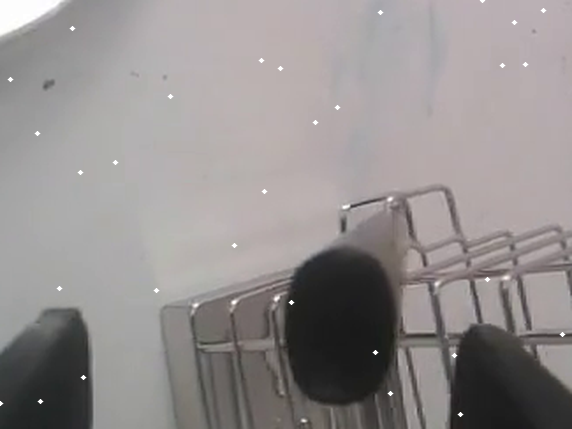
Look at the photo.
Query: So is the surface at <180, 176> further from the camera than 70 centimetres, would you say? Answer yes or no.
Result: No.
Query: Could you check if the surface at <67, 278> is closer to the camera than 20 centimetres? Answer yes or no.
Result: No.
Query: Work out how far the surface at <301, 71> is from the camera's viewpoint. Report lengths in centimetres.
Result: 33.6 centimetres.
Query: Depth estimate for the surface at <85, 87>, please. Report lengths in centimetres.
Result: 26.8 centimetres.
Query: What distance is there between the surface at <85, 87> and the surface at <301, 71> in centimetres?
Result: 9.8 centimetres.
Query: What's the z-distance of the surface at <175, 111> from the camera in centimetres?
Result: 29.1 centimetres.
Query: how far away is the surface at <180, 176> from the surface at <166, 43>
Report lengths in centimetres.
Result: 4.6 centimetres.
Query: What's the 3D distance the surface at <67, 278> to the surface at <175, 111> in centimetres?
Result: 6.9 centimetres.
